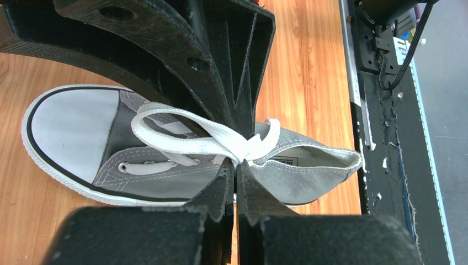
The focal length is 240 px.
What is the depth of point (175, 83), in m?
0.116
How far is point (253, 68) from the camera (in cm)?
13.7
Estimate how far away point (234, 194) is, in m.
0.095
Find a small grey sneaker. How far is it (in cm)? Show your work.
Position in the image: (109, 142)
Edge pixels: (22, 126), (329, 190)
Apparent size = sqrt((329 - 22)^2 + (190 - 126)^2) = 314 px
True size ≈ 23.5 cm
Distance = focal length * true size / apparent size = 240 * 23.5 / 314 = 18.0 cm
